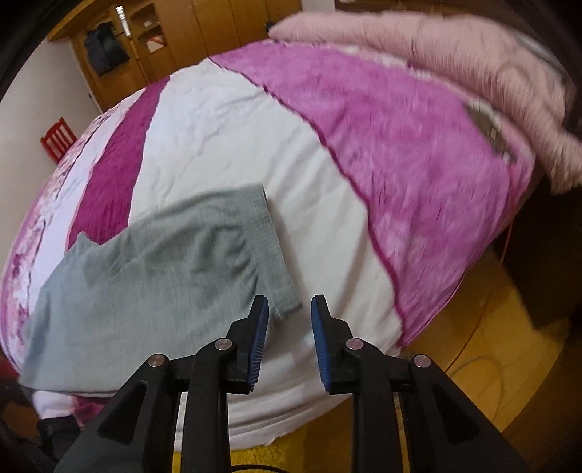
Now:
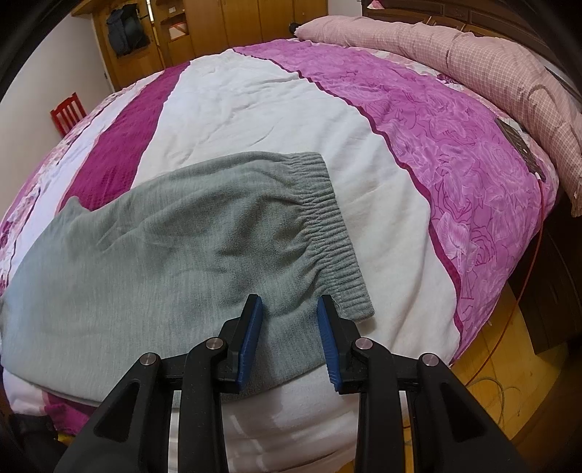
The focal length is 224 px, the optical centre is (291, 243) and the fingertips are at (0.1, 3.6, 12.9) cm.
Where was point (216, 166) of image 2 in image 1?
[185, 205]
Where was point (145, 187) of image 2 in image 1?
[138, 226]
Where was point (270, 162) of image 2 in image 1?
[221, 198]
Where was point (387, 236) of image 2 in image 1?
[326, 243]
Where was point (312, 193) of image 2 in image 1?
[251, 218]
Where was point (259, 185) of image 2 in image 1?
[211, 218]
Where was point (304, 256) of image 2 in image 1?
[247, 268]
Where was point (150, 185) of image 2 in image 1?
[141, 224]
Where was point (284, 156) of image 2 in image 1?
[232, 191]
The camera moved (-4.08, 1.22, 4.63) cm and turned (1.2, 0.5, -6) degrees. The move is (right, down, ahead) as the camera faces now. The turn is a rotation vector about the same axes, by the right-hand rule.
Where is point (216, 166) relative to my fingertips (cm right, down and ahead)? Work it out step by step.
Same point in image 1: (185, 205)
Lens distortion: small
Corrected for the turn = (185, 205) rotated by (-1.2, -0.5, 6) degrees = (187, 199)
Parallax in y = 199 - 166 = 33 px
Pixels from centre = 199 - 243 = -44 px
Depth = (focal length * move down - pixels from centre * move ahead) / parallax = (224 * 1.22 - (-44) * 4.63) / 33 = (273.28 - (-203.72)) / 33 = 477 / 33 = 14.5 cm
Right of the camera ≈ -5.2 cm
Down from the camera ≈ -5.4 cm
From the fingertips = (right, down, depth) - fingertips = (-5.2, -5.4, 14.5) - (0.1, 3.6, 12.9) = (-5.3, -9.0, 1.6) cm
If I closed now, would that point be between the fingertips? no
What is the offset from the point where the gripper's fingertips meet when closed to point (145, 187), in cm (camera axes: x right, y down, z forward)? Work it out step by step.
Same point in image 1: (138, 226)
Lens distortion: significant, but it mostly cancels in the depth
Corrected for the turn = (138, 226) rotated by (-1.2, -0.5, 6) degrees = (138, 215)
Parallax in y = 215 - 187 = 28 px
Pixels from centre = 215 - 243 = -28 px
Depth = (focal length * move down - pixels from centre * move ahead) / parallax = (224 * 1.22 - (-28) * 4.63) / 28 = (273.28 - (-129.64)) / 28 = 402.92 / 28 = 14.4 cm
Right of the camera ≈ -11.4 cm
Down from the camera ≈ -4.4 cm
From the fingertips = (right, down, depth) - fingertips = (-11.4, -4.4, 14.4) - (0.1, 3.6, 12.9) = (-11.5, -8.0, 1.5) cm
If I closed now, would that point be between the fingertips? no
